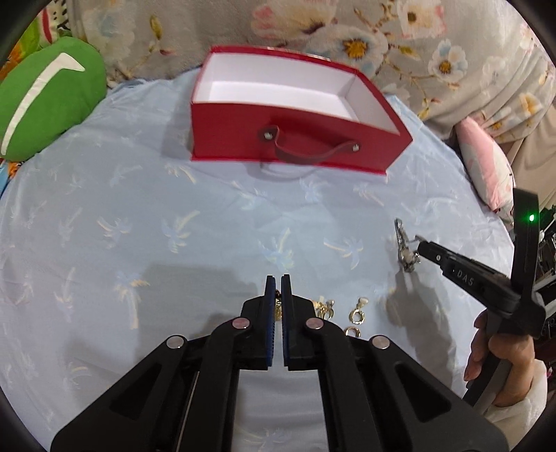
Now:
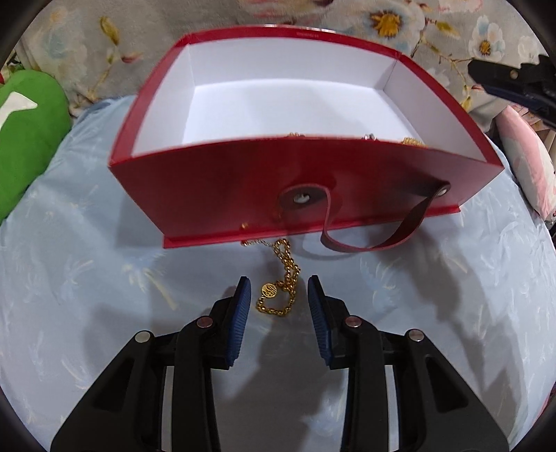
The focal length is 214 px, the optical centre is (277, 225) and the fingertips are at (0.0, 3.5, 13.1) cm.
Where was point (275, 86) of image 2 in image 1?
[267, 87]
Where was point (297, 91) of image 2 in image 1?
[281, 92]
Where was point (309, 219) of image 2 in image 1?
[272, 151]
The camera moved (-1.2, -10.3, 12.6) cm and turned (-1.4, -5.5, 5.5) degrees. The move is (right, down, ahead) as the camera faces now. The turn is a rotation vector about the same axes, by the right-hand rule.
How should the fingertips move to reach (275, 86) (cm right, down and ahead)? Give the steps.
Same point in image 1: (267, 87)
Lens distortion: too large to triangulate
Depth by eye ≈ 25.6 cm
Right of the camera ≈ -0.4 cm
Down from the camera ≈ -19.6 cm
From the fingertips = (right, down, depth) - fingertips = (-0.4, -19.6, 25.6) - (0.0, 3.5, 13.1) = (-0.4, -23.1, 12.5) cm
Would closing now pinch that exact spot? no
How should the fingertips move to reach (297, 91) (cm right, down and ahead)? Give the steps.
Same point in image 1: (281, 92)
Lens distortion: too large to triangulate
Depth by eye ≈ 25.4 cm
Right of the camera ≈ 2.7 cm
Down from the camera ≈ -18.6 cm
From the fingertips = (right, down, depth) - fingertips = (2.7, -18.6, 25.4) - (0.0, 3.5, 13.1) = (2.7, -22.1, 12.3) cm
Would closing now pinch that exact spot? no
